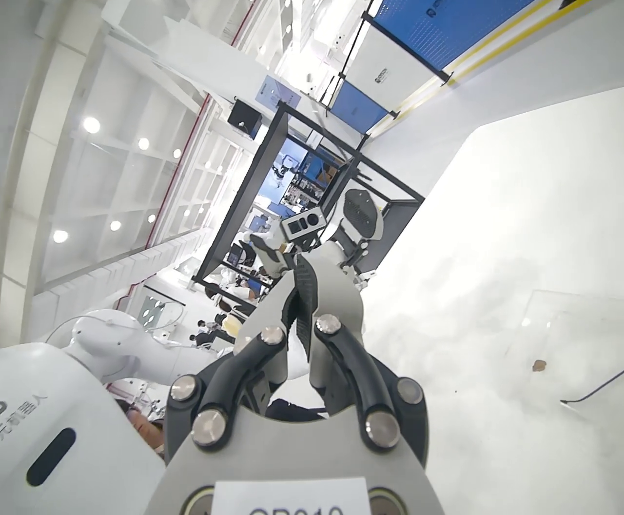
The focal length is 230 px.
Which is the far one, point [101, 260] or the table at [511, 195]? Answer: The farther one is point [101, 260].
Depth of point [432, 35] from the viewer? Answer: 2.05 m or so.
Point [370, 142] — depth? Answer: About 4.12 m from the camera.
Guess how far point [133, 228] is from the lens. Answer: That's 4.20 m.
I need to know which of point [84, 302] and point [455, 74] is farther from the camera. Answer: Point [84, 302] is further.
